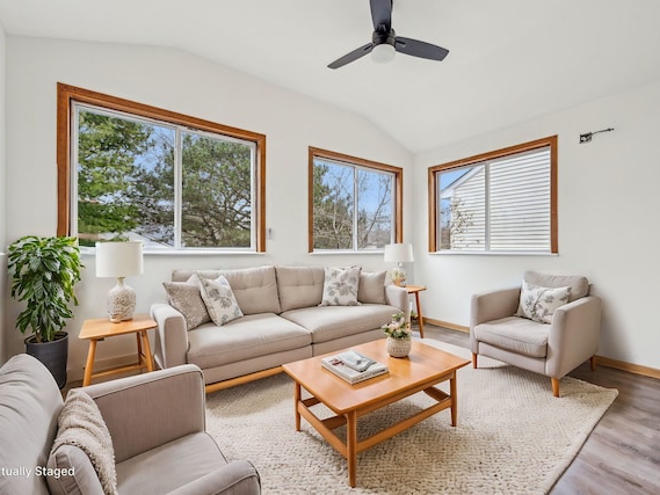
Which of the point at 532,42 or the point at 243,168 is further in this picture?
the point at 243,168

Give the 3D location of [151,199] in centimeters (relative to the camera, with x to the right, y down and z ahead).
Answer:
(-167, -45, 305)

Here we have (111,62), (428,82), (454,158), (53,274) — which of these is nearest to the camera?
(53,274)

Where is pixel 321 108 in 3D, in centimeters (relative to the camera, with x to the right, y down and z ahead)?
(-9, -173, 396)

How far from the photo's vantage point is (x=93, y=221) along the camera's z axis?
2.78m

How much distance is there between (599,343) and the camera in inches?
113

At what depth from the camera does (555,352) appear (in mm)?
2224

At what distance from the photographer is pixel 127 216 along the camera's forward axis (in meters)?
2.93

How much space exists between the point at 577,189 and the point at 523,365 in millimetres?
1866

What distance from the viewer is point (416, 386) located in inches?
67.8

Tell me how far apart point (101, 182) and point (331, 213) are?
8.10ft

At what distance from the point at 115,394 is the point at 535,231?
3884 millimetres

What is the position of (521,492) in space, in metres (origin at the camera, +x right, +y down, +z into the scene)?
(0.87, 1.12, 1.43)

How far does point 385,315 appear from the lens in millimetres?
3157

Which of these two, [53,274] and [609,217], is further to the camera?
[609,217]

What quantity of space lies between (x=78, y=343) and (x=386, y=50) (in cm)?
324

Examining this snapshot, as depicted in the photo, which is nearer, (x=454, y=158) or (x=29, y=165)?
(x=29, y=165)

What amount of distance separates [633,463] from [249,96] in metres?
4.10

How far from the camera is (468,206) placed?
4.15 metres

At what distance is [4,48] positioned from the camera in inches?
91.9

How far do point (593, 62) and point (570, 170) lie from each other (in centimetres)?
96

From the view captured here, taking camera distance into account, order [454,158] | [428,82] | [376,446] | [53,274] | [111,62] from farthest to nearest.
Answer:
[454,158], [428,82], [111,62], [53,274], [376,446]

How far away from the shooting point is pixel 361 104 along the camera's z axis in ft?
13.2
